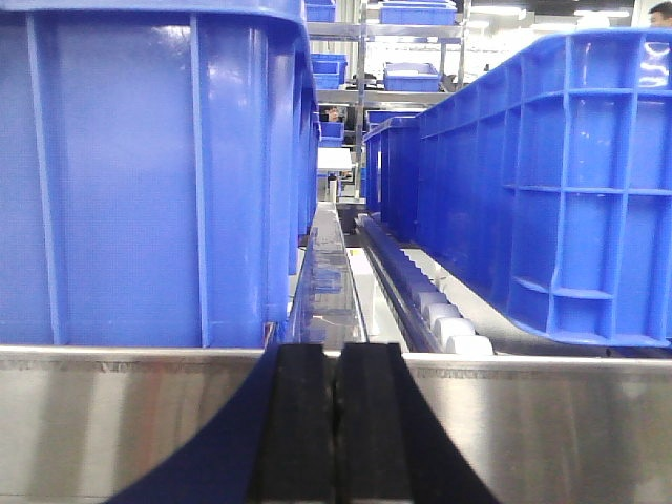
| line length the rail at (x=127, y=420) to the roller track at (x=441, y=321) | 192 mm |
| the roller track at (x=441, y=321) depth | 329 mm |
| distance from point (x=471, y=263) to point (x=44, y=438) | 302 mm |
